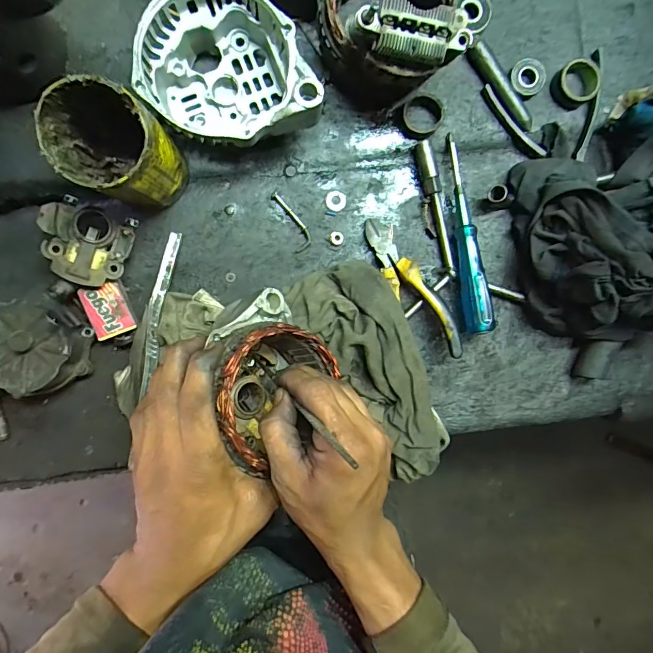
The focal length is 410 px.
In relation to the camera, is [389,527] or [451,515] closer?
[389,527]

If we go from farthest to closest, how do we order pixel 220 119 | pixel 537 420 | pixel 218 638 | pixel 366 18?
pixel 537 420 > pixel 220 119 > pixel 366 18 > pixel 218 638

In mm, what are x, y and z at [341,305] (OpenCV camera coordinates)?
(14, -20, 387)

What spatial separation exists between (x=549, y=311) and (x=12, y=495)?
1538 millimetres

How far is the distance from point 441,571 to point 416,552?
0.408 feet

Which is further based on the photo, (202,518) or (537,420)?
(537,420)

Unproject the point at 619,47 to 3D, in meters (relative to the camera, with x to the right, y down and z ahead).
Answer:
(0.302, -0.288, 0.426)

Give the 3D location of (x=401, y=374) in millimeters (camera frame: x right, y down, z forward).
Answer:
(70, 45, 389)

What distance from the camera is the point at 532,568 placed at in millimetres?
1386

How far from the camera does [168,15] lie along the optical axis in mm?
343

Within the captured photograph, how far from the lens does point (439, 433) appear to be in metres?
0.43

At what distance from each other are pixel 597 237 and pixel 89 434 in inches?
20.07

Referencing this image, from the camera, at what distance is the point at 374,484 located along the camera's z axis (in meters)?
0.27

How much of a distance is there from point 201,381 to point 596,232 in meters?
0.34

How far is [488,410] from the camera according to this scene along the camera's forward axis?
43.5 centimetres

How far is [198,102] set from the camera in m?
0.38

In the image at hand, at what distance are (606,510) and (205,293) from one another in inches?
63.87

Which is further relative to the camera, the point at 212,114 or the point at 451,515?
the point at 451,515

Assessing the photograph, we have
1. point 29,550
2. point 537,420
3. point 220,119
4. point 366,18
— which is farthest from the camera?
point 29,550

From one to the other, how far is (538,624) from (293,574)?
5.104 feet

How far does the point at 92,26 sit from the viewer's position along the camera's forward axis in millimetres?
383

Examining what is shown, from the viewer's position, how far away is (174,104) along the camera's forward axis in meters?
0.38

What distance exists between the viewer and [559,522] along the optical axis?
1446mm
